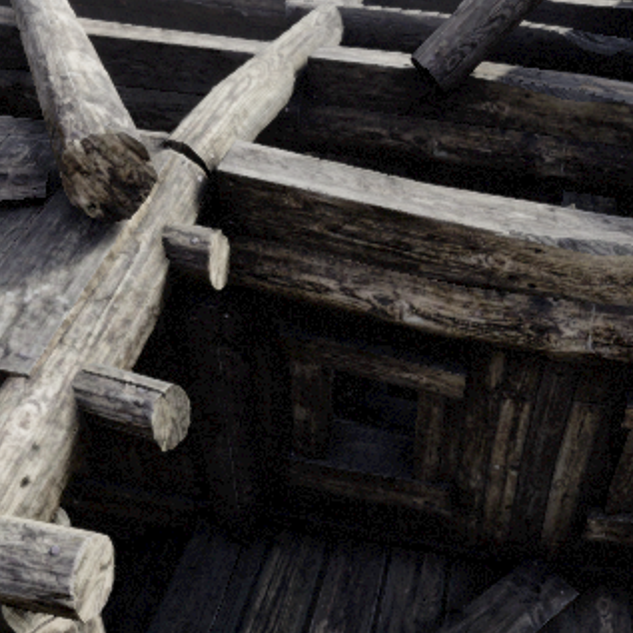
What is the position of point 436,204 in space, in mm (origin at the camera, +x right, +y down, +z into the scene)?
(729, -641, 3849)

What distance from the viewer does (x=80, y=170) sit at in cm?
329

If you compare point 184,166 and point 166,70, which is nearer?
point 184,166

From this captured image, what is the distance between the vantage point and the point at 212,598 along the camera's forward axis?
495cm

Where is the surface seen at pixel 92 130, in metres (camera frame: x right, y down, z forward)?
(-1.01, -0.83, 3.26)

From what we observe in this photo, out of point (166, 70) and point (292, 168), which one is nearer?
point (292, 168)

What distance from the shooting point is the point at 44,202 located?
3.68 m

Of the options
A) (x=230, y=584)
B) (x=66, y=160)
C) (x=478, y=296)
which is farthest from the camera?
(x=230, y=584)

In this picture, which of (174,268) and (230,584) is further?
(230,584)

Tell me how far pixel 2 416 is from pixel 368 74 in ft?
14.3

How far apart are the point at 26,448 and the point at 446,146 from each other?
450 cm

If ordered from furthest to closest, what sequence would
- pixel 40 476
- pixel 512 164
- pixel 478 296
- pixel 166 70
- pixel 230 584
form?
pixel 166 70, pixel 512 164, pixel 230 584, pixel 478 296, pixel 40 476

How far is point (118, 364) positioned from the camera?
3.19 meters

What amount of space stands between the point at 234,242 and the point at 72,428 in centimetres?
170

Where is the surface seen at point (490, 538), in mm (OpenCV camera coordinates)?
(1461, 1858, 5019)

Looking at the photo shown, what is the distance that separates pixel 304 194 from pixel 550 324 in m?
1.66

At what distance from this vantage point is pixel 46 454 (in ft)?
9.01

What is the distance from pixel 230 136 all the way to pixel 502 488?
126 inches

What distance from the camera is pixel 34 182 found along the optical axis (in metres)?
3.79

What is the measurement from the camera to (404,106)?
234 inches

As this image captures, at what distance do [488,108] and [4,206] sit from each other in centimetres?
394

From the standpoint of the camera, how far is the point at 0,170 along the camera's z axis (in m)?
3.87

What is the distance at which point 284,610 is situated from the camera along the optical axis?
4.87 metres
